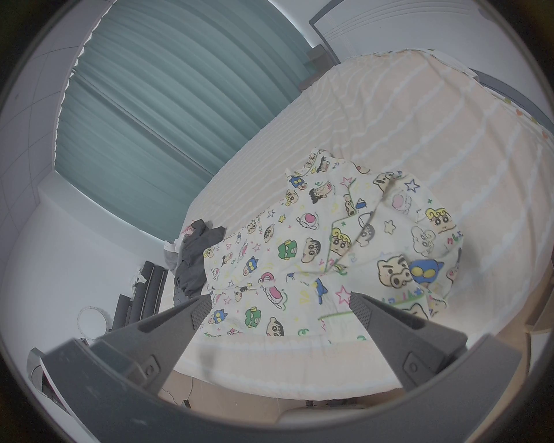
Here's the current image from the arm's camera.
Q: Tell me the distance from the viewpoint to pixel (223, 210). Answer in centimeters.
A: 71.1 cm
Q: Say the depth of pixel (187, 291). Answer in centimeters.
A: 47.0 cm
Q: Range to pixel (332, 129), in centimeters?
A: 42.8 cm
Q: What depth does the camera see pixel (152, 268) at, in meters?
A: 1.889 m
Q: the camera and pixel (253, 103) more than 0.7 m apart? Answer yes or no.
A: yes
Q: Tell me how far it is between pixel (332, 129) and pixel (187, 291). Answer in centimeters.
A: 76.2 cm
